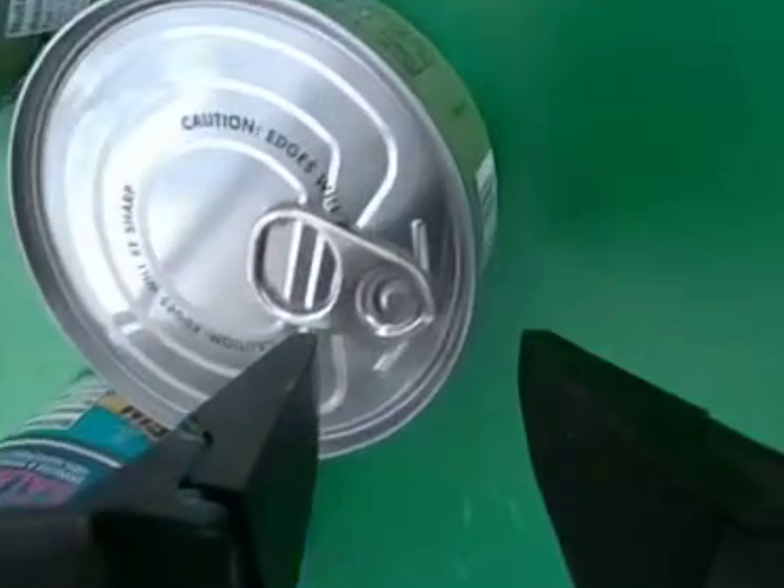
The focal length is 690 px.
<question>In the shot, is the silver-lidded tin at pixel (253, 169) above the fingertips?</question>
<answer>Yes.</answer>
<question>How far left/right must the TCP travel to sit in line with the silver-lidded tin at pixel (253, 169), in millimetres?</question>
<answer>24 mm left, more or less.</answer>
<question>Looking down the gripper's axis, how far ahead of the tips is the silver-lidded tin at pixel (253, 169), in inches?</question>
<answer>Roughly 0.3 in.</answer>
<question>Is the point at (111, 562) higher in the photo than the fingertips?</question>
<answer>No.</answer>
